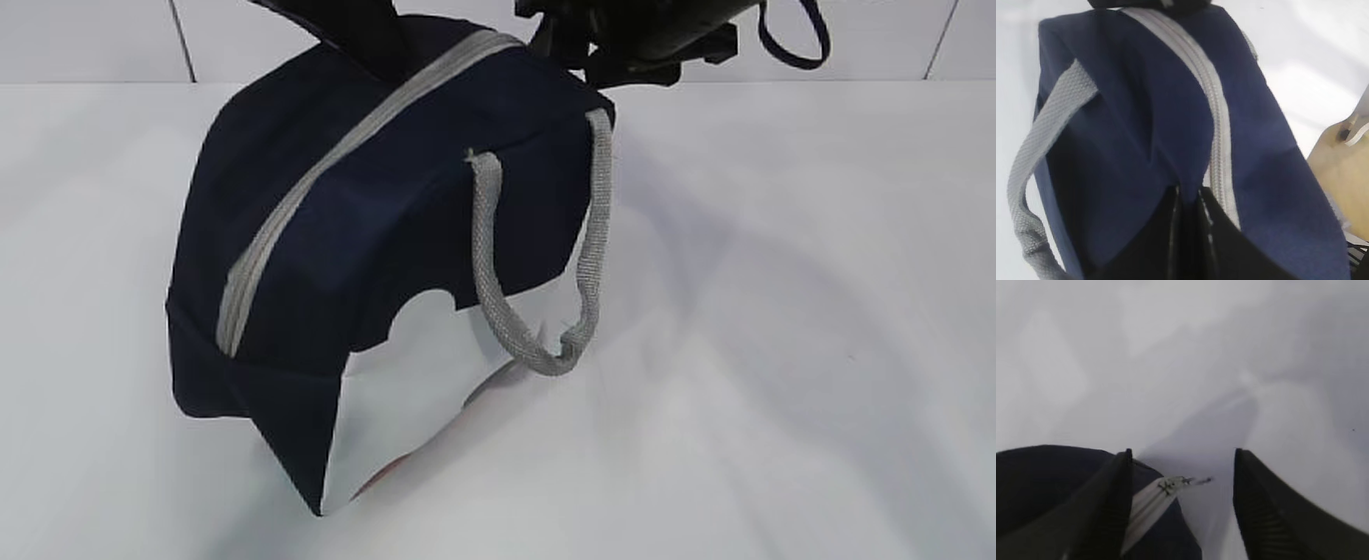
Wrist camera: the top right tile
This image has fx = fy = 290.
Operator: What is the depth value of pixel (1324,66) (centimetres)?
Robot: 43.5 centimetres, roughly.
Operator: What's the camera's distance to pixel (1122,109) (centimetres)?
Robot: Roughly 12.3 centimetres from the viewpoint.
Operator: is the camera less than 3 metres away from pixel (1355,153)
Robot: yes
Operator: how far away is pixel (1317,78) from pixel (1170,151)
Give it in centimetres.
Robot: They're about 38.8 centimetres apart.
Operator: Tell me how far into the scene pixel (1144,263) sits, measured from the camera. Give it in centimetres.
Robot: 6.9 centimetres.
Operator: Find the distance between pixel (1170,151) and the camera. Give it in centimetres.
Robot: About 11.1 centimetres from the camera.
